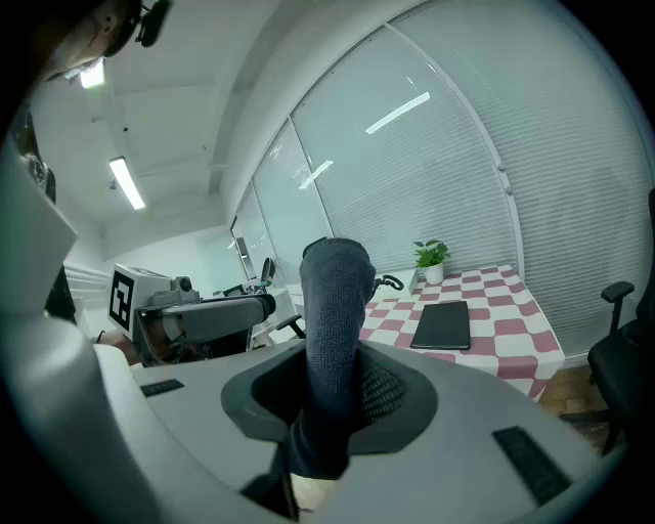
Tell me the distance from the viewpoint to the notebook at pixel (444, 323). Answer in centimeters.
about 36.5 cm
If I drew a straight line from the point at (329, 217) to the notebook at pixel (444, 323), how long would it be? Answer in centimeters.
about 104.1 cm
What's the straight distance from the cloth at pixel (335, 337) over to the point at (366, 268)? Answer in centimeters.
about 4.8 cm
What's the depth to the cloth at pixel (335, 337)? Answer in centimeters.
about 8.0 cm
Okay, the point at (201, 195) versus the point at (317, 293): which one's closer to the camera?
the point at (317, 293)
